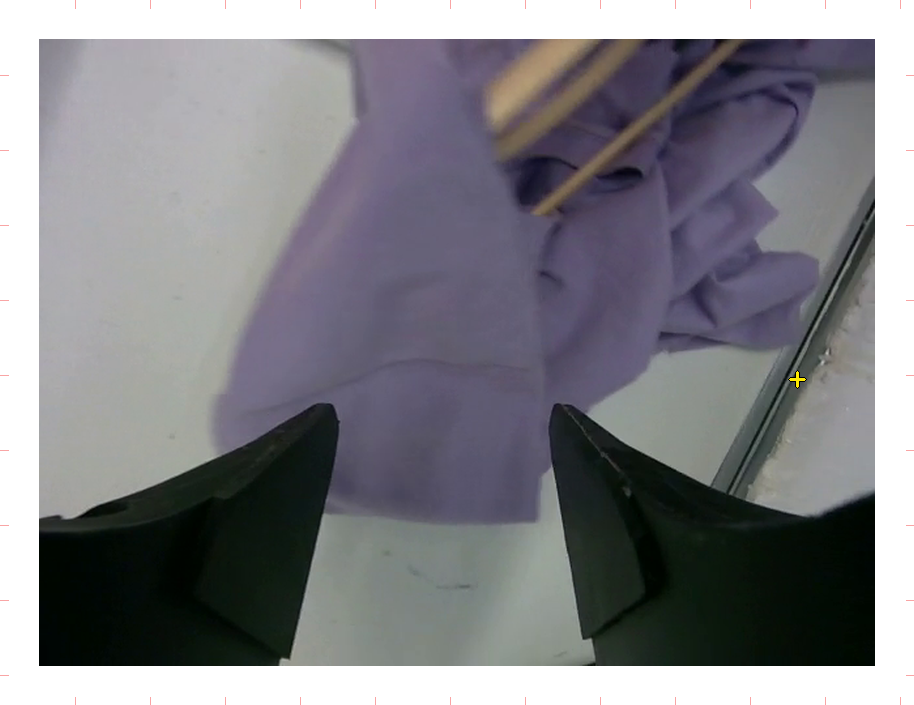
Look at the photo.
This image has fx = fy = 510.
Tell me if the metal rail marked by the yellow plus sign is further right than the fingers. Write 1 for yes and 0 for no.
1

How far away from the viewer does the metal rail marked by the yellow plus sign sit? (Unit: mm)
303 millimetres

